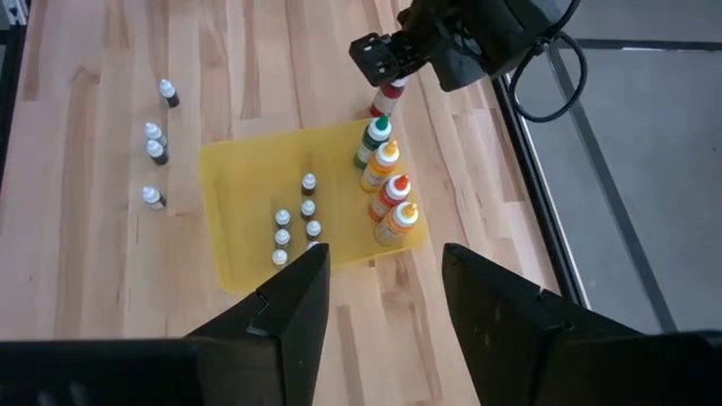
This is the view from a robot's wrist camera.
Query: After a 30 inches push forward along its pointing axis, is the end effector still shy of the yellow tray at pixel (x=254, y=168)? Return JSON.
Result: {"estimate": false}
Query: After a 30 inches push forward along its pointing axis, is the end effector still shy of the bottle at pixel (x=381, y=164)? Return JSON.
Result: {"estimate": false}
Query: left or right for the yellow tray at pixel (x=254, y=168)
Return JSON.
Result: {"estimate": "left"}
